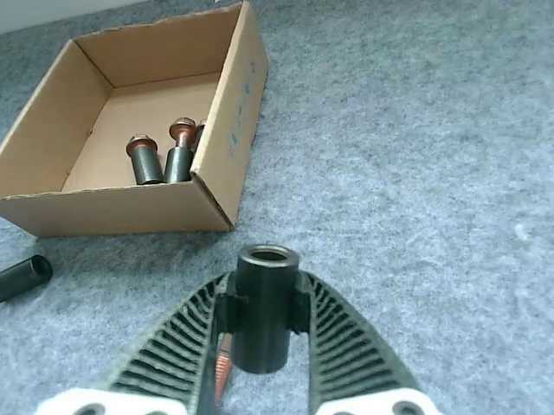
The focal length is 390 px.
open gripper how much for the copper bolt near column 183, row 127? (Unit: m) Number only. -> 0.018
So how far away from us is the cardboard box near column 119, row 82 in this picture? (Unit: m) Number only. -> 0.338
